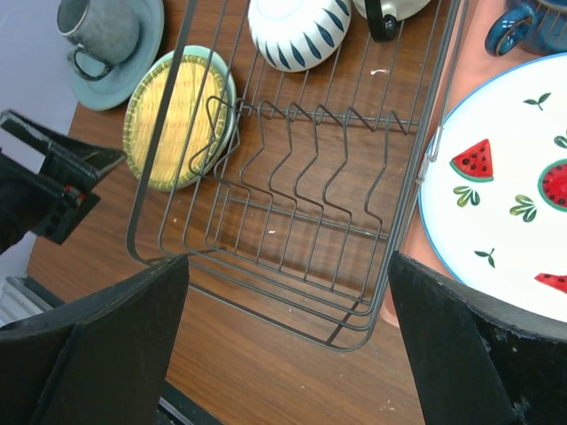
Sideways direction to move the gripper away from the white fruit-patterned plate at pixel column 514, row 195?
Left.
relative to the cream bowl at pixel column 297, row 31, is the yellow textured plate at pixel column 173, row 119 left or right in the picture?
Left.
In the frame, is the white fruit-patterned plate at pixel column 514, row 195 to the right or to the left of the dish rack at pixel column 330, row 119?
Right.
